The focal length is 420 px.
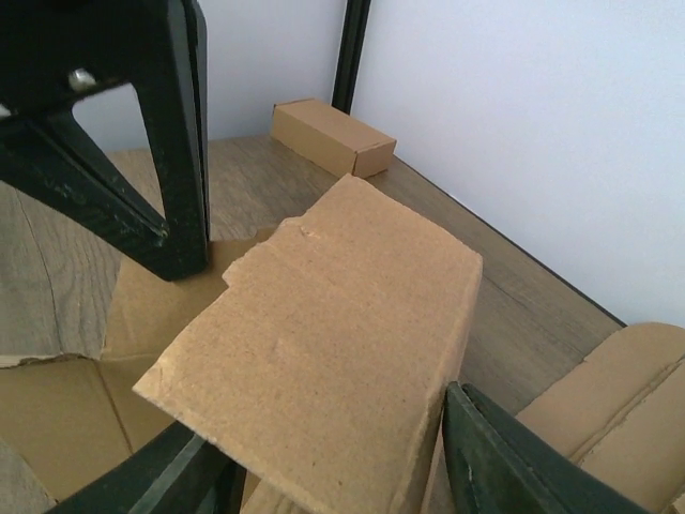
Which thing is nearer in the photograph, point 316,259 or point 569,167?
point 316,259

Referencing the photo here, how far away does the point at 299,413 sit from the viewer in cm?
7.6

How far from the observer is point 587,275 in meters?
0.523

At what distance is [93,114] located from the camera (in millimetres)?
594

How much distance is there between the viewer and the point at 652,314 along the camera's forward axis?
0.474m

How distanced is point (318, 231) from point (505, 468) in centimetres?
6.7

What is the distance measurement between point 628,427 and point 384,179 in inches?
17.15

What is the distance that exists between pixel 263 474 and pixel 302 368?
2.0 cm

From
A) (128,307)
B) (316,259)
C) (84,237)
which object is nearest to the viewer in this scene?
(316,259)

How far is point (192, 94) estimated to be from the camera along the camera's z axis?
10.9 cm

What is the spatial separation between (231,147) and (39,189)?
567mm

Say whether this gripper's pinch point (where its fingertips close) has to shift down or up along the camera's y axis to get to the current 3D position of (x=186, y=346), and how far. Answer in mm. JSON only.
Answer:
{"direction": "up", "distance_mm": 18}

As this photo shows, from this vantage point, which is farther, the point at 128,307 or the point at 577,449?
the point at 577,449

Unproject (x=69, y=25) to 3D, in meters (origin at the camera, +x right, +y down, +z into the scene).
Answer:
(-0.056, -0.048, 0.085)

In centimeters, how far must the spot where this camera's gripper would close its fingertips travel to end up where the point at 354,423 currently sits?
1.6

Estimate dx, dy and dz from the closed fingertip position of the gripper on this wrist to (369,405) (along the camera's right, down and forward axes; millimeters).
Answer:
(4, -5, -13)

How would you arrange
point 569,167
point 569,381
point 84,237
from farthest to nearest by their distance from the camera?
point 569,167 → point 84,237 → point 569,381

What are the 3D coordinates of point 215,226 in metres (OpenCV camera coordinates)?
(-0.147, -0.036, 0.491)

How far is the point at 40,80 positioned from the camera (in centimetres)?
9.2

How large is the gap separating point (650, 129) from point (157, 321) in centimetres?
50.2

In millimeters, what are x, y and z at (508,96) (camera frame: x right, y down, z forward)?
(222, -210, 545)

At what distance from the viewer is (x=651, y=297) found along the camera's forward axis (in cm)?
47.0

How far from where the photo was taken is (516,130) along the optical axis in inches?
21.62

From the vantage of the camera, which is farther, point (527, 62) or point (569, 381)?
point (527, 62)

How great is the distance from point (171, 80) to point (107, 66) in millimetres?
13

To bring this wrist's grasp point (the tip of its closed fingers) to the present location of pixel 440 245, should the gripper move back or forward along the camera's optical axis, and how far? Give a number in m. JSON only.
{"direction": "forward", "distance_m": 0.026}

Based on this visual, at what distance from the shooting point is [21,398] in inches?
5.65
